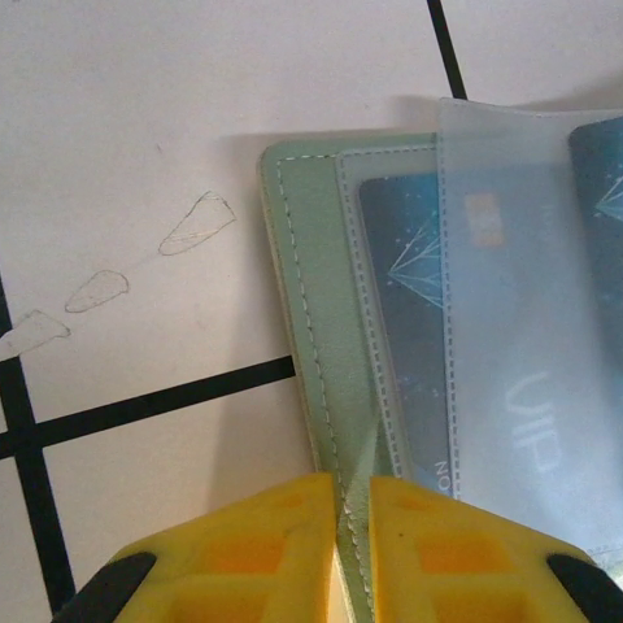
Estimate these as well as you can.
Question: Is rightward gripper motion going to take it toward the frosted sleeve located at <539, 299>?
Answer: yep

Question: Based on this camera view, which vertical direction (up or down) moves the gripper toward the frosted sleeve located at <539, 299>?
Answer: up

